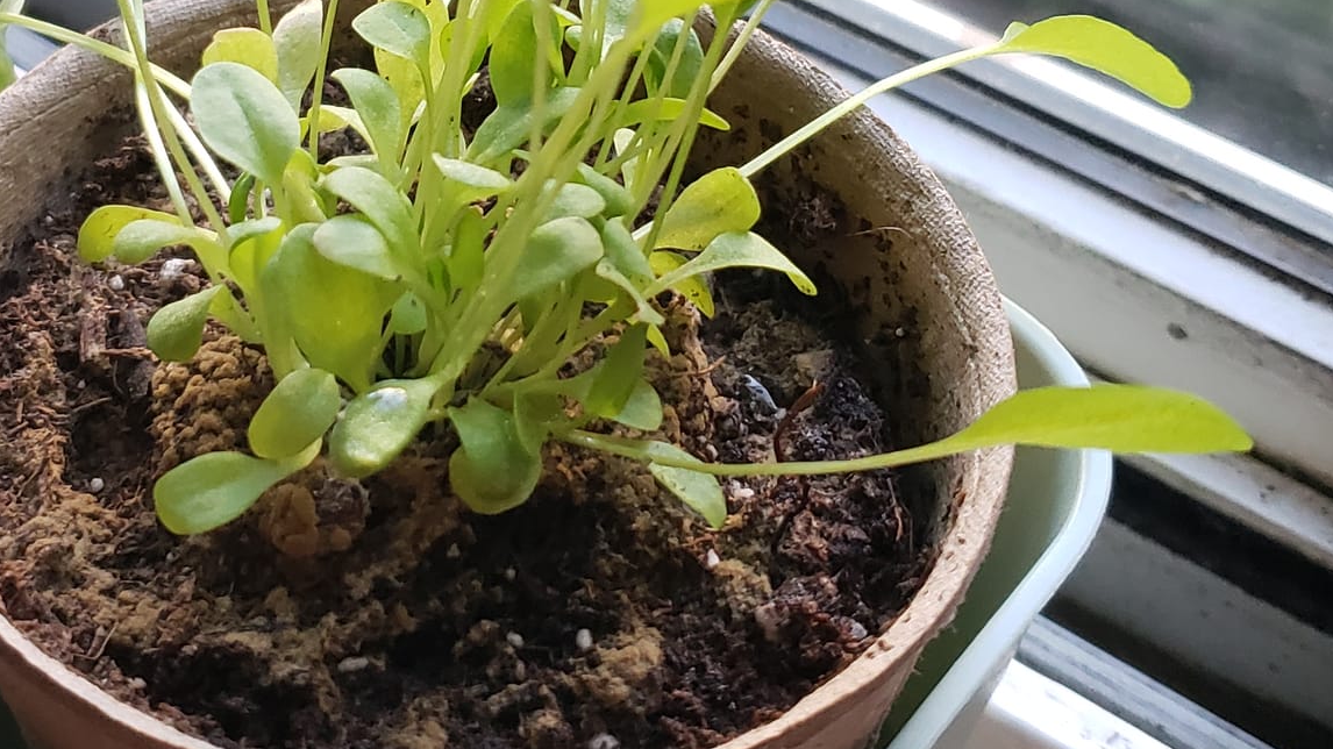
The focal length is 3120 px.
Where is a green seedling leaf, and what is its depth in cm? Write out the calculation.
Position in the image: (1047, 430)
Endpoints: (628, 454), (1224, 412)
Apparent size = sqrt((1224 - 628)^2 + (454 - 412)^2) = 597 px
Physical size ≈ 5.1 cm
Depth = focal length * physical size / apparent size = 3120 * 5.1 / 597 = 26.7 cm
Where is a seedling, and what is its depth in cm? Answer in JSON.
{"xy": [512, 54], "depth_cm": 30.6}
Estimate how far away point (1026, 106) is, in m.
0.403
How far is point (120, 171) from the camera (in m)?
0.342
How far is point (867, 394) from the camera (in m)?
0.323
